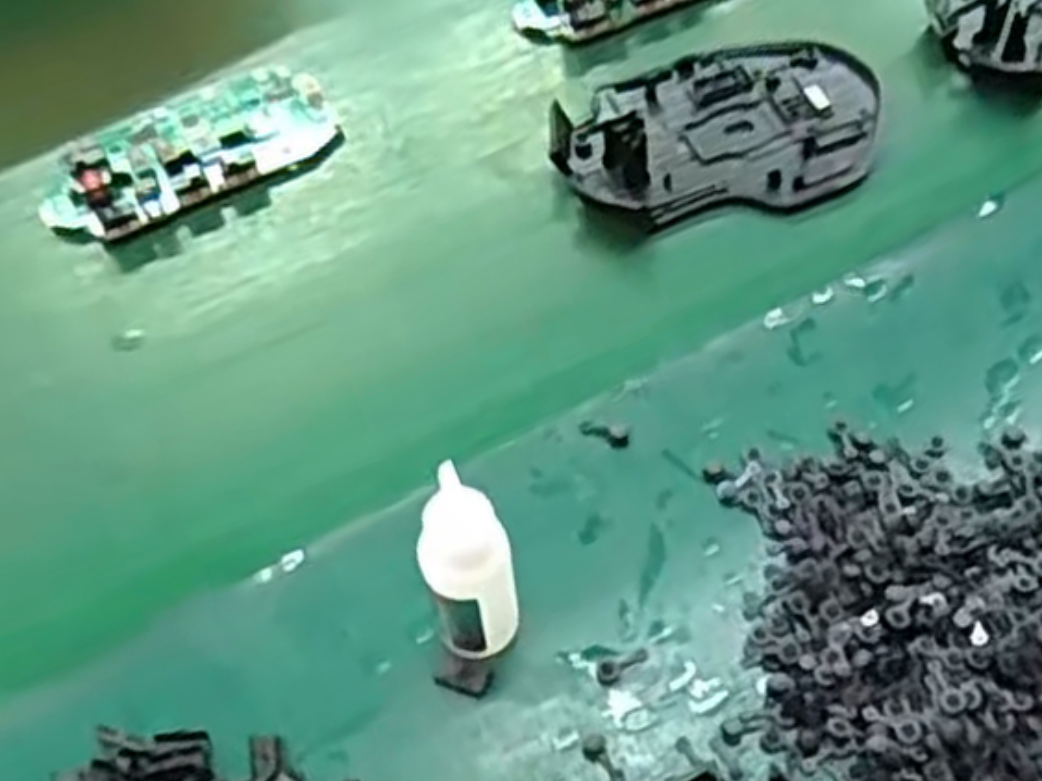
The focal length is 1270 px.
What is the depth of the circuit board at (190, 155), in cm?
42.6
